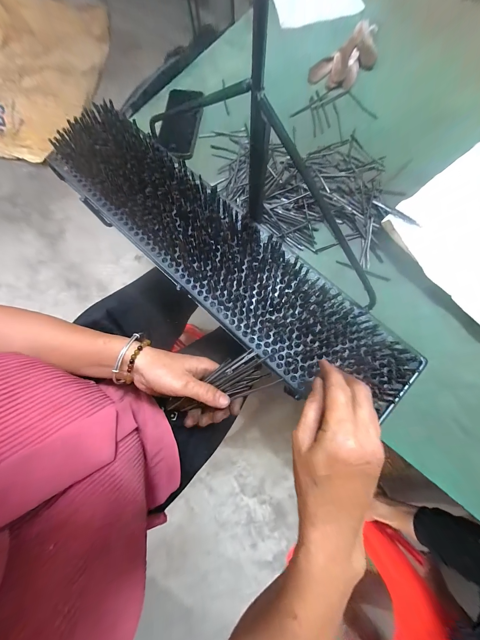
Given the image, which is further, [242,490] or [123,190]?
[242,490]

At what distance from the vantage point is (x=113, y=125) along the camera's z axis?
33.4cm

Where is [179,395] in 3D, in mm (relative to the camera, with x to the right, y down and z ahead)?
(-66, 82, 242)

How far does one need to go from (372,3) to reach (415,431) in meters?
1.026

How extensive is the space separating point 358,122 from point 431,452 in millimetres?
641

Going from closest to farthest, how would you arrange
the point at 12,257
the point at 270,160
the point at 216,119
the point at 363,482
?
the point at 363,482 < the point at 270,160 < the point at 216,119 < the point at 12,257

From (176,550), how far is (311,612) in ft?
3.497

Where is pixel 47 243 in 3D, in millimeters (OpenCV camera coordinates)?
(-1014, -402, 1167)

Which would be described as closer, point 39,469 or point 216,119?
point 39,469

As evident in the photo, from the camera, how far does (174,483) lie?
316 millimetres

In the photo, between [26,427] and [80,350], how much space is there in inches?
3.43

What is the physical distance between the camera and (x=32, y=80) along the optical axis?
5.114ft

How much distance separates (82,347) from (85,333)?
0.019m

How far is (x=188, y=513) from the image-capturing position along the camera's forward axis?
861 millimetres

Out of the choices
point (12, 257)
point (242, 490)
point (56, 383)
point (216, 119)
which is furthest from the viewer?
point (12, 257)

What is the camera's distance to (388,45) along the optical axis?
0.488 metres

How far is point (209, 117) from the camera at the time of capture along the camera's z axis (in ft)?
1.677

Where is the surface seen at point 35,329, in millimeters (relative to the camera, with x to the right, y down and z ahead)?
(-248, 12, 269)

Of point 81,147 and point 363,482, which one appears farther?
point 81,147

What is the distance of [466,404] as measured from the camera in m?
0.348

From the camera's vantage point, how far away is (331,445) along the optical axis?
163 mm

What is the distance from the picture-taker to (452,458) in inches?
12.89

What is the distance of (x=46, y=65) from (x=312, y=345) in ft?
7.874
